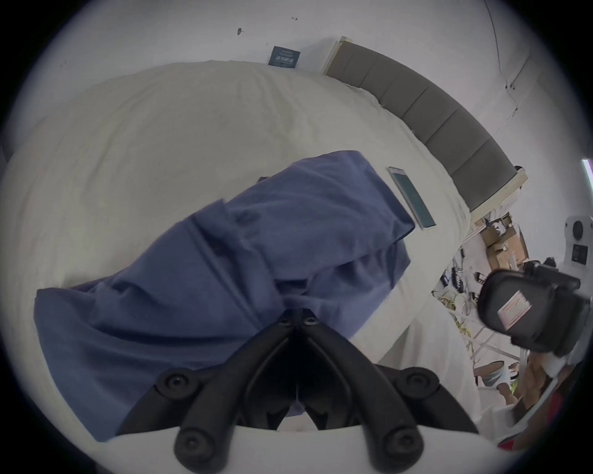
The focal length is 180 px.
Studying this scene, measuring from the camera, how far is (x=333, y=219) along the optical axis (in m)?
0.14

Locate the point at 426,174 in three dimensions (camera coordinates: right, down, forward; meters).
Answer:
(0.417, -0.204, 0.440)

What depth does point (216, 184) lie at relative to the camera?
16.7 centimetres

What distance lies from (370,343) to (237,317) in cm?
15.3

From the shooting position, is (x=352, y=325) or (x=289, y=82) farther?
(x=289, y=82)

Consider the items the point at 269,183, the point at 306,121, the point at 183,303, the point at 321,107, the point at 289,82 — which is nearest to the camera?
the point at 183,303

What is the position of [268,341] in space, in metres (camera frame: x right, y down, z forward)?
(-0.013, 0.048, 0.072)

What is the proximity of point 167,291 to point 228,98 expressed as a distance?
35.9cm

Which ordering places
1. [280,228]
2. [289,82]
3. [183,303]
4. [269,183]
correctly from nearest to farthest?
[183,303], [280,228], [269,183], [289,82]

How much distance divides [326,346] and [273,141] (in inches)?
9.99

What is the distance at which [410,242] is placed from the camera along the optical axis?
0.26 m

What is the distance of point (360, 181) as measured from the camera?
17.9 centimetres

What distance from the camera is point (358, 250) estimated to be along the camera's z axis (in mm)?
140

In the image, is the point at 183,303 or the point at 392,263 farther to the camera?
the point at 392,263

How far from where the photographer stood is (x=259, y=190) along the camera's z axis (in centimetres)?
14.7

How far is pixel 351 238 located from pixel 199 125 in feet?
0.84

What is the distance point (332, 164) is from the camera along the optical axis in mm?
181

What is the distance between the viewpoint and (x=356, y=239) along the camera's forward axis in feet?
0.46

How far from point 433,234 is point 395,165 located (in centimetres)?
19.0

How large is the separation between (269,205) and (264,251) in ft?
0.12

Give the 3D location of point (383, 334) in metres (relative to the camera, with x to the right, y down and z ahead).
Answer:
(0.104, 0.116, 0.174)

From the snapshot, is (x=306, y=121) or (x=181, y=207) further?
(x=306, y=121)

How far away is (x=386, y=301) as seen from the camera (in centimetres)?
18.6
